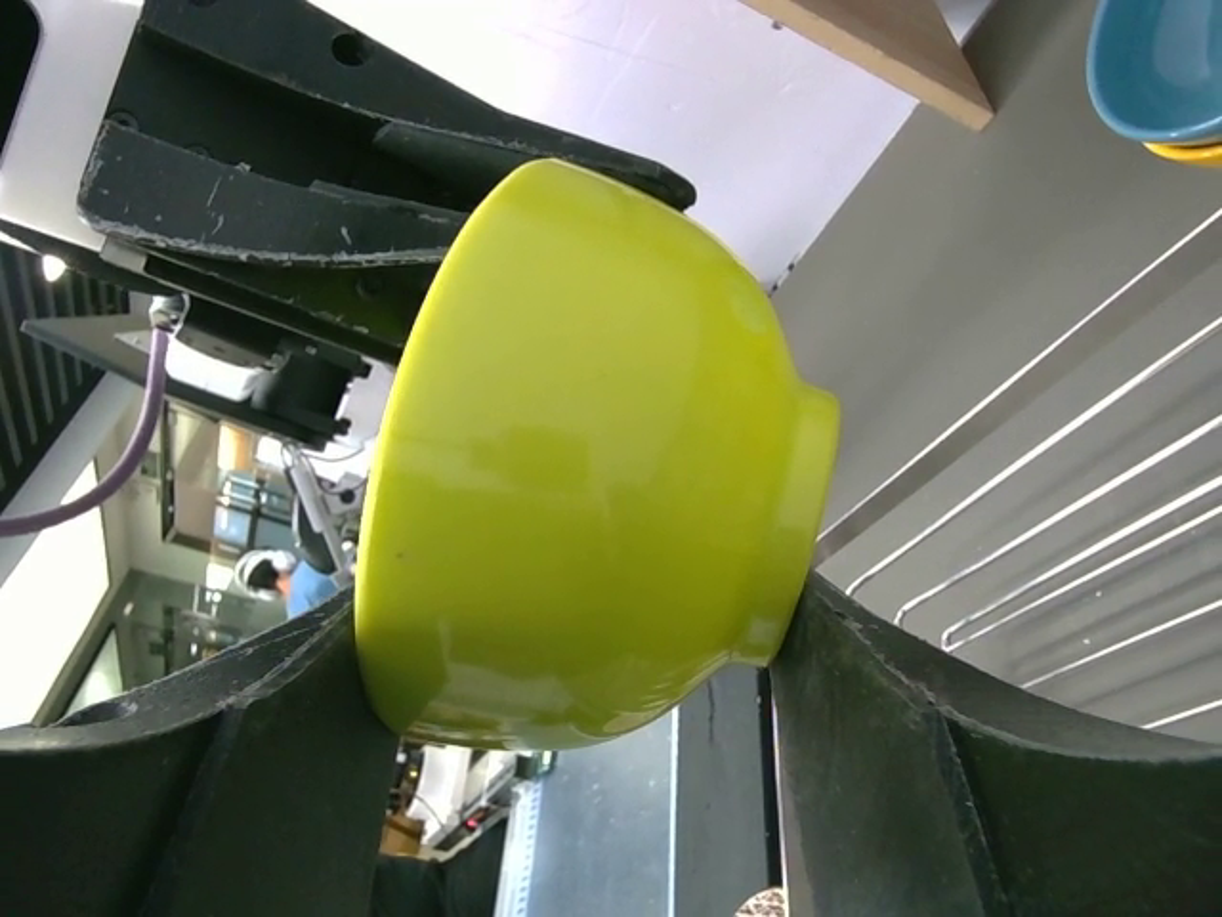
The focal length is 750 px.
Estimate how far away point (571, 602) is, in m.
0.10
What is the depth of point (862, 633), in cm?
9.9
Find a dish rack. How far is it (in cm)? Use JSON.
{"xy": [1054, 558], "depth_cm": 34.6}
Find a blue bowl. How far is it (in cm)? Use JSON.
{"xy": [1156, 48], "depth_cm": 30.9}
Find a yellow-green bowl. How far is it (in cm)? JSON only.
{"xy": [604, 457], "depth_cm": 10.0}
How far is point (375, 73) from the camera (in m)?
0.16
